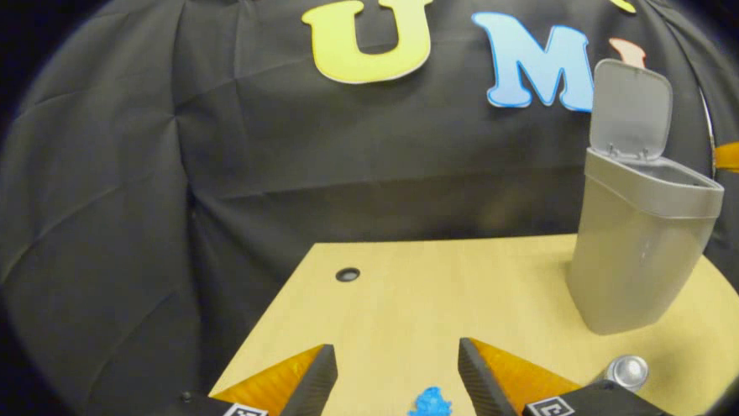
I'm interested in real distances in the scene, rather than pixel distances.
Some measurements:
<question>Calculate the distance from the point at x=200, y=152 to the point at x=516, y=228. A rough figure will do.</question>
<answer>1.00 m</answer>
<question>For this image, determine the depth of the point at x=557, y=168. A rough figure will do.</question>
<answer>0.53 m</answer>
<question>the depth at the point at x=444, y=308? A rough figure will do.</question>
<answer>0.43 m</answer>
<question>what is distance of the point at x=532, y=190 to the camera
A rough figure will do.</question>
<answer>0.57 m</answer>
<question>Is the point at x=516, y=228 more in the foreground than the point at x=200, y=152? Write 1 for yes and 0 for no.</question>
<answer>1</answer>
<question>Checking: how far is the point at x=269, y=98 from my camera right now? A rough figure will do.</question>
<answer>0.64 m</answer>
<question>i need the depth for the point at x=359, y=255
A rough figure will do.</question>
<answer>0.65 m</answer>
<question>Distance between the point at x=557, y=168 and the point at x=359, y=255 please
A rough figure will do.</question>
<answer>0.55 m</answer>
